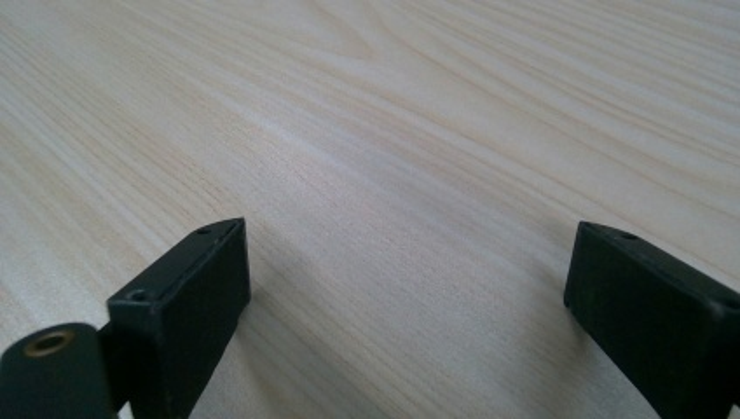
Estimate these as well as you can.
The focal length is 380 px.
- the point at (601, 329) depth from viewpoint: 8cm
- distance camera to the point at (426, 391): 9cm
- the point at (405, 264) depth value: 11cm
- farther one between the point at (505, 37) and the point at (47, 161): the point at (505, 37)
- camera range to the point at (463, 20): 16cm
- depth reading for the point at (477, 234): 11cm
